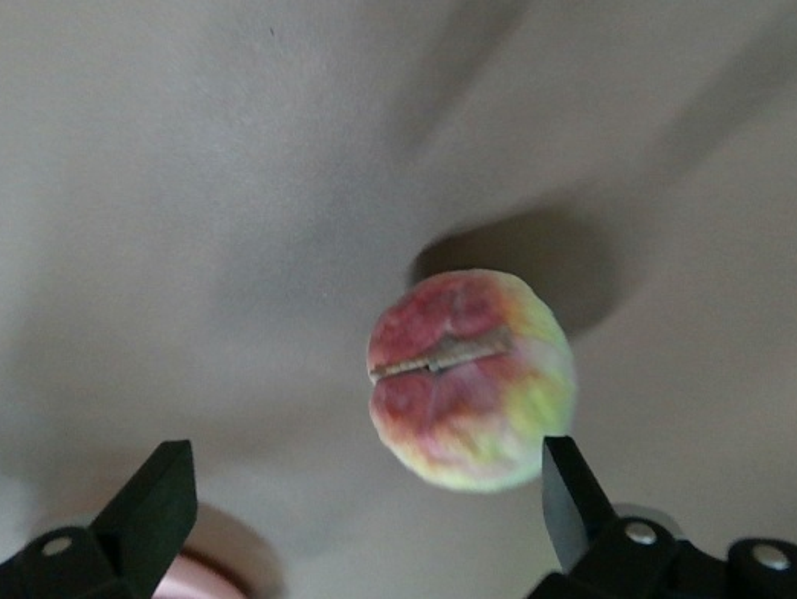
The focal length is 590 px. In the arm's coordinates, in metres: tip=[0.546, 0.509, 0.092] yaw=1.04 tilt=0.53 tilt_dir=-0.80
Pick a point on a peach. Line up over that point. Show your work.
Peach: pixel (471, 365)
Where the gripper would land: (393, 338)
Offset right in the image ≈ 0.027 m
Offset up in the image ≈ 0.004 m
Image right, in the arm's axes = (cos(yaw), sin(yaw)) = (cos(1.04), sin(1.04)) = (0.506, 0.862)
Image up, in the arm's axes = (-sin(yaw), cos(yaw)) = (-0.862, 0.506)
Move = offset right × image right + offset up × image up = 0.027 × (0.506, 0.862) + 0.004 × (-0.862, 0.506) = (0.010, 0.025) m
Target = tip + move = (0.546, 0.509) + (0.010, 0.025) = (0.556, 0.534) m
Length of the move = √(0.010² + 0.025²) = 0.027 m
Already lined up (within 0.02 m)? 0.027 ≥ 0.02, so no
